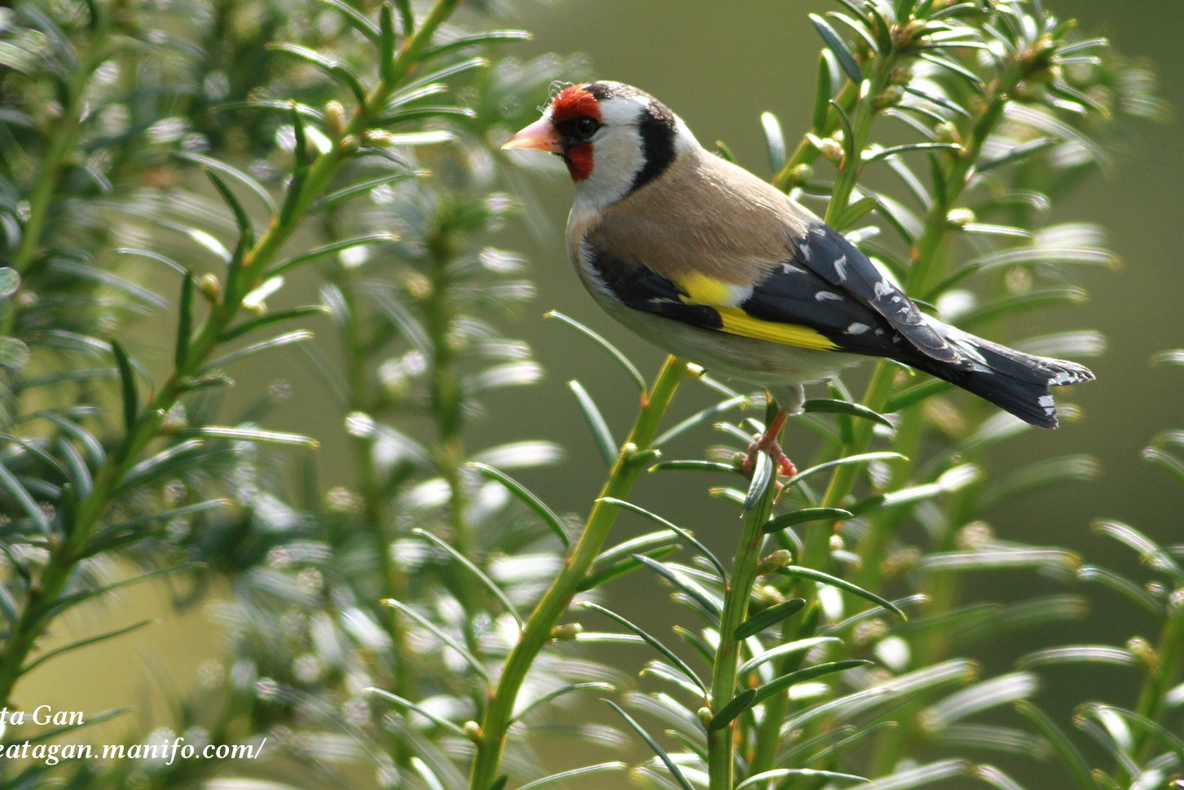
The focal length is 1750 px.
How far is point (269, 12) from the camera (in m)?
0.315
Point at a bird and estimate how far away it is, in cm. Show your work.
Location: (748, 268)
Opposite edges: (513, 138), (1055, 425)
Size in the image = sqrt((1055 - 513)^2 + (425 - 138)^2) = 613 px
Actual size ≈ 11.8 cm
Distance = focal length * actual size / size in the image = 1750 * 11.8 / 613 = 33.7 cm
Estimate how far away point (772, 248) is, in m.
0.335
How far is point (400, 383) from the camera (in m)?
0.344
